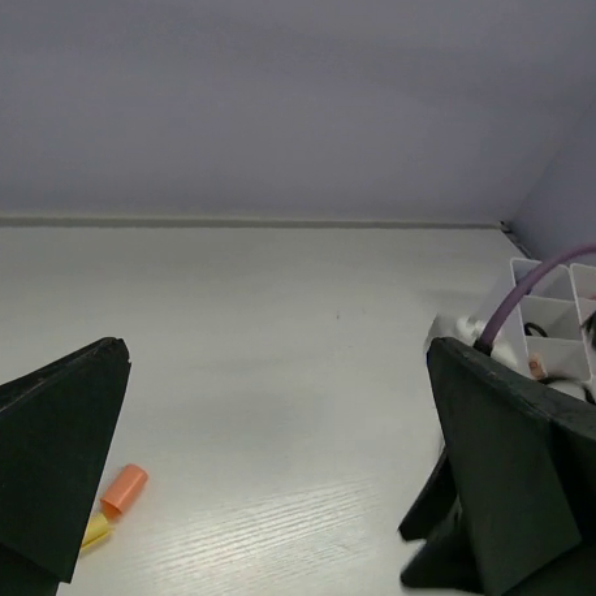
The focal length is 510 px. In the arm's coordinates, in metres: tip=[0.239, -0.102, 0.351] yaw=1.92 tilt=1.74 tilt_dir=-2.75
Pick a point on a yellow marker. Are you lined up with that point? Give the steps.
Yellow marker: at (98, 531)
Spot straight below the gripper: below the image
Gap right in the image ≈ -0.071 m
Gap up in the image ≈ 0.079 m
Image right, in the arm's axes = (cos(yaw), sin(yaw)) = (cos(1.92), sin(1.92)) = (-0.342, 0.940)
Image up, in the arm's axes = (-sin(yaw), cos(yaw)) = (-0.940, -0.342)
Move = gap right × image right + gap up × image up = -0.071 × (-0.342, 0.940) + 0.079 × (-0.940, -0.342) = (-0.050, -0.094) m
New position = tip + move = (0.239, -0.102) + (-0.050, -0.094) = (0.189, -0.196) m
Length of the move = √((-0.050)² + (-0.094)²) = 0.106 m
Lined up (within 0.02 m)? 0.106 ≥ 0.02, so no
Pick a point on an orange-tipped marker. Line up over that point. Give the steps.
Orange-tipped marker: at (129, 484)
Spot straight below the gripper: below the image
Gap right in the image ≈ -0.057 m
Gap up in the image ≈ 0.120 m
Image right, in the arm's axes = (cos(yaw), sin(yaw)) = (cos(1.92), sin(1.92)) = (-0.342, 0.940)
Image up, in the arm's axes = (-sin(yaw), cos(yaw)) = (-0.940, -0.342)
Move = gap right × image right + gap up × image up = -0.057 × (-0.342, 0.940) + 0.120 × (-0.940, -0.342) = (-0.093, -0.095) m
New position = tip + move = (0.239, -0.102) + (-0.093, -0.095) = (0.146, -0.197) m
Length of the move = √((-0.093)² + (-0.095)²) = 0.133 m
Lined up already (within 0.02 m)? 0.133 ≥ 0.02, so no
